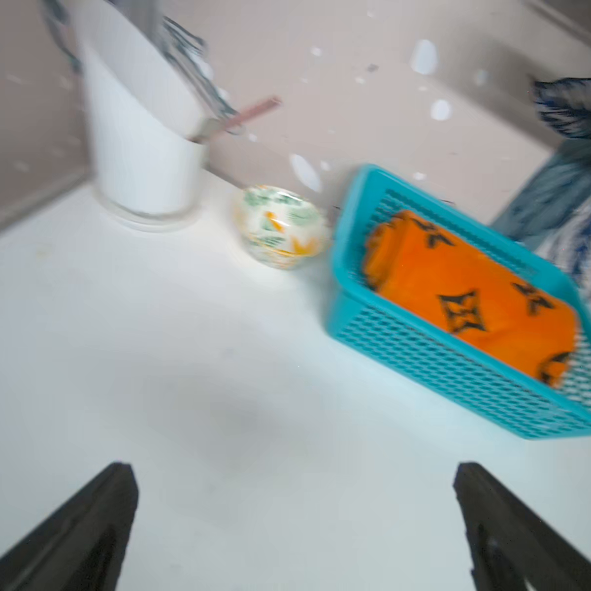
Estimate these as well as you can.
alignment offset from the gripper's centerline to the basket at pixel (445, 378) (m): 0.16 right / 0.16 down
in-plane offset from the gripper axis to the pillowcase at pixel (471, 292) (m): 0.21 right / 0.10 down
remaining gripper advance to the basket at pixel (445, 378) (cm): 22
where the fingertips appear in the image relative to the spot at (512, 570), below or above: above
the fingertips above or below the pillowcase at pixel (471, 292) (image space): below
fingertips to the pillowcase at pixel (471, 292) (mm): 374
